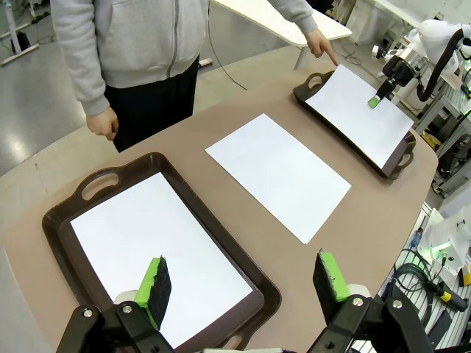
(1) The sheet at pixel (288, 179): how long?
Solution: 29.7 cm
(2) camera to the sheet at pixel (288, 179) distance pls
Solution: 58.9 cm
